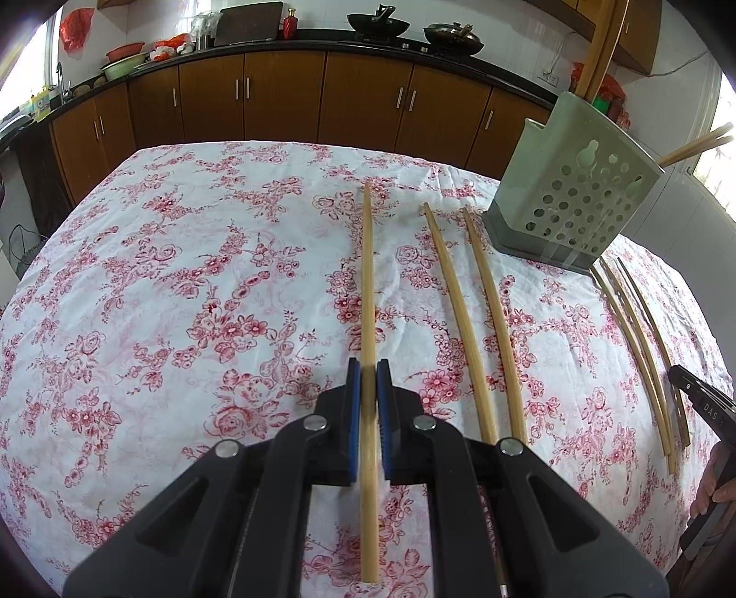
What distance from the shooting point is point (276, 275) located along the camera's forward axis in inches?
6.09

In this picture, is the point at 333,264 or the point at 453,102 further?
the point at 453,102

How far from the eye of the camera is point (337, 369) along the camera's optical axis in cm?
12.6

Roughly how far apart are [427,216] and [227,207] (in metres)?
0.156

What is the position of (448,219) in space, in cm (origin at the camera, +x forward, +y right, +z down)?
(22.2, 6.9, -6.7)

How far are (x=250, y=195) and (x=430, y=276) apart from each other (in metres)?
0.152

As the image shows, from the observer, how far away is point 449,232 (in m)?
0.209

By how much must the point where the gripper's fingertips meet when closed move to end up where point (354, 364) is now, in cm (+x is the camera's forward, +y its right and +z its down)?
(-1.5, -0.5, -0.8)

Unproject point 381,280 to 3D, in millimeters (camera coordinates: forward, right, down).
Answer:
(165, 9, -12)

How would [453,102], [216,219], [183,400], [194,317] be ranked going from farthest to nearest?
[453,102]
[216,219]
[194,317]
[183,400]

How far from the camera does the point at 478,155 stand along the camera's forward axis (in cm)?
118.6

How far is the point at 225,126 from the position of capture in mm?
1057

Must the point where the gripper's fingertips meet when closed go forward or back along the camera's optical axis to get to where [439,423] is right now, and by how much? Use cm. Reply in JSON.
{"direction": "back", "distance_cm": 5.4}

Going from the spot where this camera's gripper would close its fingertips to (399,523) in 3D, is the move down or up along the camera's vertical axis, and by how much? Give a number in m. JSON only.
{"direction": "down", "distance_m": 0.054}

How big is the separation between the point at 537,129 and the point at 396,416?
0.668ft

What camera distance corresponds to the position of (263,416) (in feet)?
0.349

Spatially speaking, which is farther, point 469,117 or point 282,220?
point 469,117

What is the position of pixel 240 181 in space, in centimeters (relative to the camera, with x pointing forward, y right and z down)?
(21.3, -10.9, -10.3)

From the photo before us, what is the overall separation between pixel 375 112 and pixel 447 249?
1.178 metres

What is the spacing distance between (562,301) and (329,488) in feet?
0.683

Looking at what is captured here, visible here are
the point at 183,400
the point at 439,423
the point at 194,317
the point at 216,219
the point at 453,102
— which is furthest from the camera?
the point at 453,102

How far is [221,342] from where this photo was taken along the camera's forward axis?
0.123 m

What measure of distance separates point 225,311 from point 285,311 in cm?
3.3

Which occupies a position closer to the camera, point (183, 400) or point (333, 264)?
point (183, 400)

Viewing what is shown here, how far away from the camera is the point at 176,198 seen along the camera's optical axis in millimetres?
187

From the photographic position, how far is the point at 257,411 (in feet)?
0.352

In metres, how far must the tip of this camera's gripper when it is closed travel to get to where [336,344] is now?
0.020
